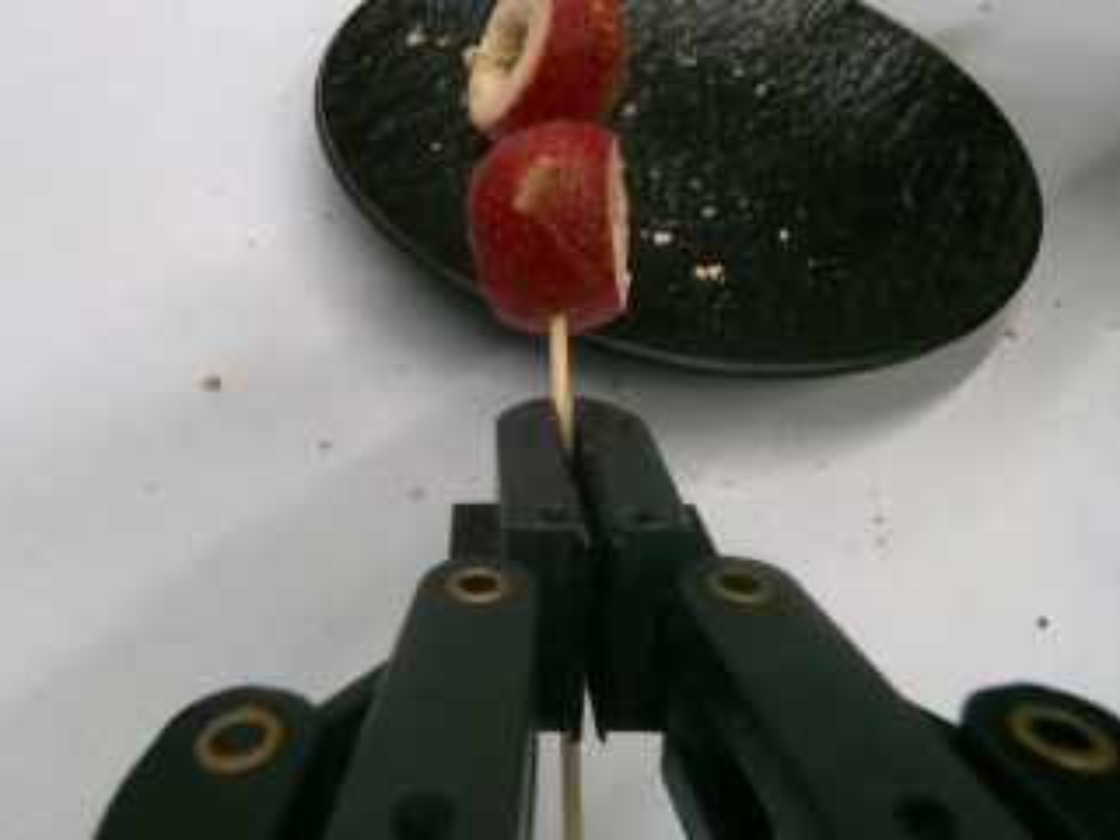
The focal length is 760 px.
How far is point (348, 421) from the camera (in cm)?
17.4
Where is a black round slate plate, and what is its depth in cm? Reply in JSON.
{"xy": [827, 169], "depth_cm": 23.0}
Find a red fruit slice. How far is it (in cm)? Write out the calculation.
Position in the image: (544, 204)
Edges: (549, 124), (549, 316)
Size in the image = 316 - 124 = 192 px
True size: about 2.3 cm
Distance from the camera = focal length * true size / size in the image = 760 * 2.3 / 192 = 9.1 cm
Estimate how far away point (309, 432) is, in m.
0.172
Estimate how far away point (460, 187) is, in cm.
20.5
